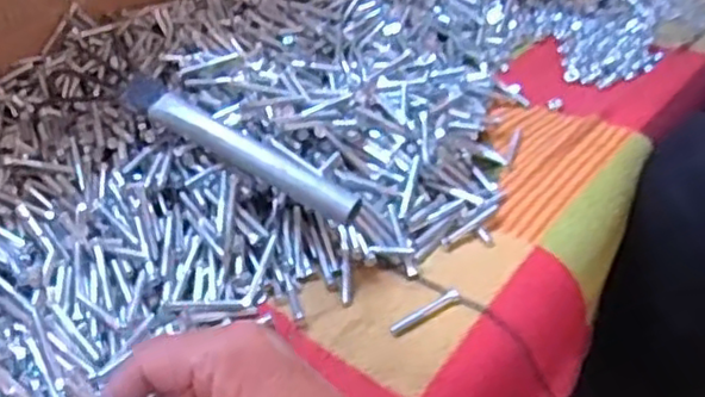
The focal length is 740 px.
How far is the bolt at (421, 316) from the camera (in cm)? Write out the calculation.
Endpoints: (390, 332), (459, 293)
Physical size ≈ 5.5 cm
Size in pixels = √((459 − 390)² + (332 − 293)²) = 79 px
Depth = focal length × physical size / size in pixels = 740 × 5.5 / 79 = 51.5 cm
